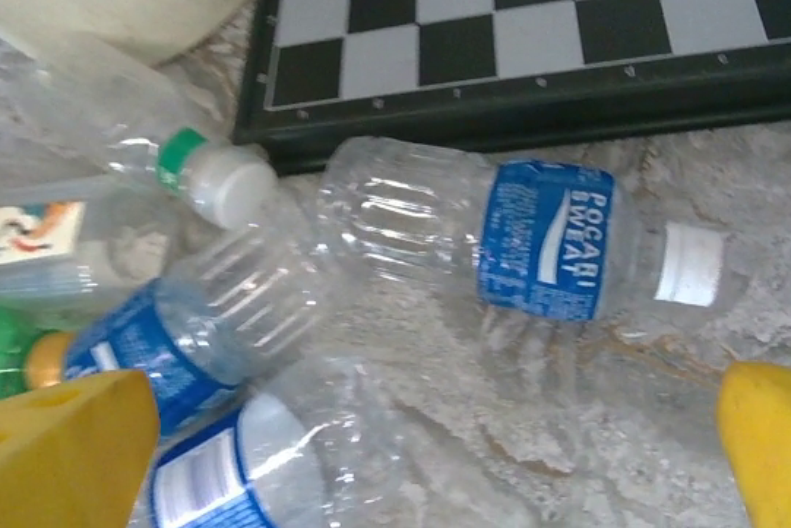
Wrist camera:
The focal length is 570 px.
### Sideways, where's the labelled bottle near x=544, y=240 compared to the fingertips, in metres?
For the labelled bottle near x=544, y=240: 0.041 metres right.

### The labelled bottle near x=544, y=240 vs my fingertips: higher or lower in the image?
The labelled bottle near x=544, y=240 is higher in the image.

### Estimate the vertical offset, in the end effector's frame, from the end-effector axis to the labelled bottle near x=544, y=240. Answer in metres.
It's 0.038 metres down in the gripper's frame.

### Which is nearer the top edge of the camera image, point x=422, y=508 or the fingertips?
The fingertips are closer to the top edge than point x=422, y=508.

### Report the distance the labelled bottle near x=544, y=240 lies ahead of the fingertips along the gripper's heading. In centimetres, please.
Close to 11.1 centimetres.

